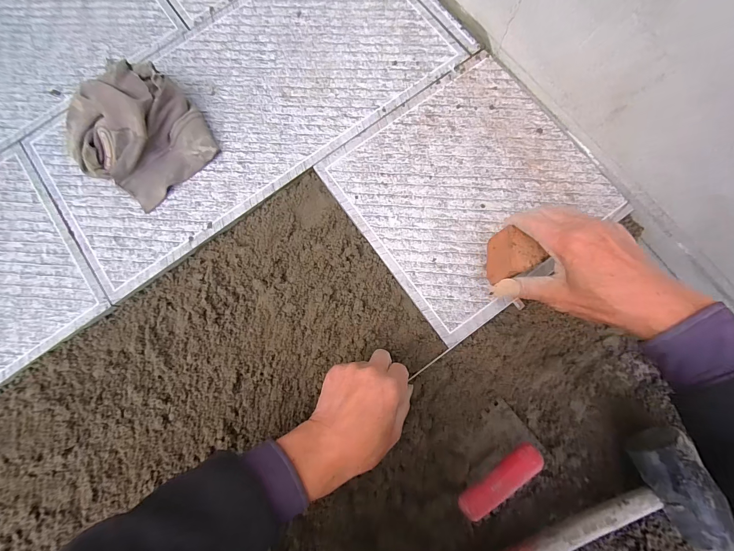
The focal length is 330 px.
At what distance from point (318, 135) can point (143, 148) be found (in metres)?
0.24

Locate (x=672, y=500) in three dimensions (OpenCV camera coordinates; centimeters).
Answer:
(36.9, 27.2, 39.4)

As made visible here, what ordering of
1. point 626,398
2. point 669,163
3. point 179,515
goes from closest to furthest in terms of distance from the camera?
point 179,515, point 669,163, point 626,398

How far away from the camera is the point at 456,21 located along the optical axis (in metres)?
0.47

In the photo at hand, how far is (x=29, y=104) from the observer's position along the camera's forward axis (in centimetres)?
49.9

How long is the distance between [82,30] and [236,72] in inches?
10.66

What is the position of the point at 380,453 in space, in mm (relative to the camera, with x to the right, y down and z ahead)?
(13, 166, 304)

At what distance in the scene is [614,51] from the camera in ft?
1.09

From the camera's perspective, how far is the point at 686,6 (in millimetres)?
268

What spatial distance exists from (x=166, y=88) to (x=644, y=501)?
2.661 feet

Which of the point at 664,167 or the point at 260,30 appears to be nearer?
the point at 664,167

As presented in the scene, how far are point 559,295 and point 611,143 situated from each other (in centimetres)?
23.4

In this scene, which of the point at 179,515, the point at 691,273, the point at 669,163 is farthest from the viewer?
the point at 691,273

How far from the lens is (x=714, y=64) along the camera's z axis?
27.6 centimetres

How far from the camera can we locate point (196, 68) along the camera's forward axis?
0.49 metres

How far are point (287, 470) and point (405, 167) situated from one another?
1.220 ft

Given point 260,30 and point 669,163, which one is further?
point 260,30

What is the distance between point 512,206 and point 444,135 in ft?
0.44

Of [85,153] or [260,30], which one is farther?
[260,30]

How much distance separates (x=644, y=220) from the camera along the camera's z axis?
42.5 cm

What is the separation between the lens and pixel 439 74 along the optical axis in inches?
18.25

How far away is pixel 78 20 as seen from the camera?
51.9 centimetres

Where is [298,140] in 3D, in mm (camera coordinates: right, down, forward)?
(-96, -189, 460)
